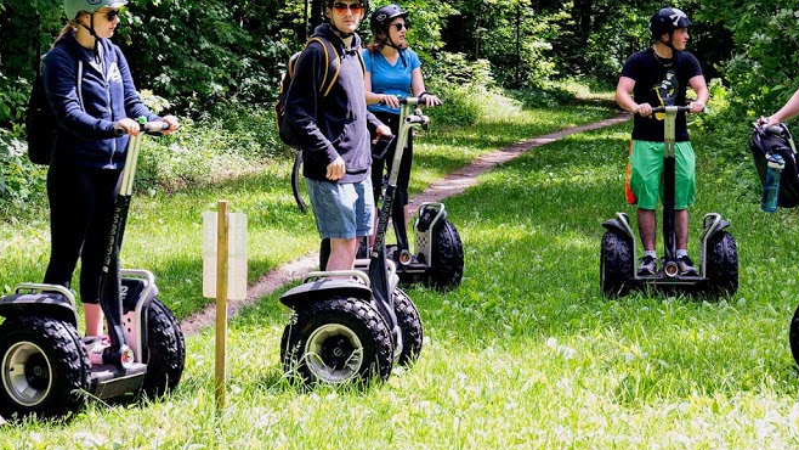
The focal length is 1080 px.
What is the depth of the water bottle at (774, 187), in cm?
583.2
